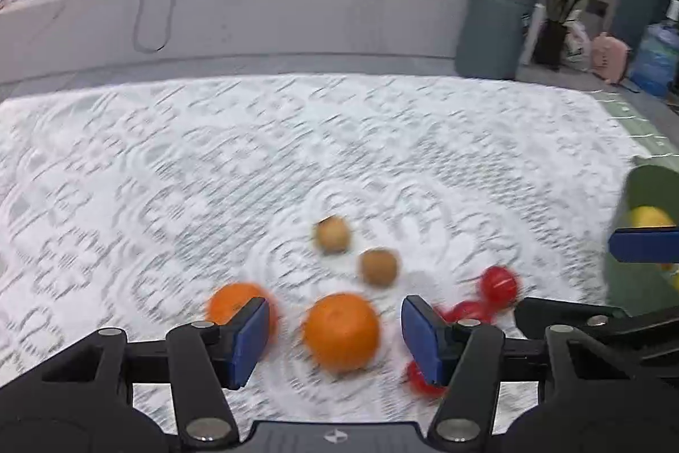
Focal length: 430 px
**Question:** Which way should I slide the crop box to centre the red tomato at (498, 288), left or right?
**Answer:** right

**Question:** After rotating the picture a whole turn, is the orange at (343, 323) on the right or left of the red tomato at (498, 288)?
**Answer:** left

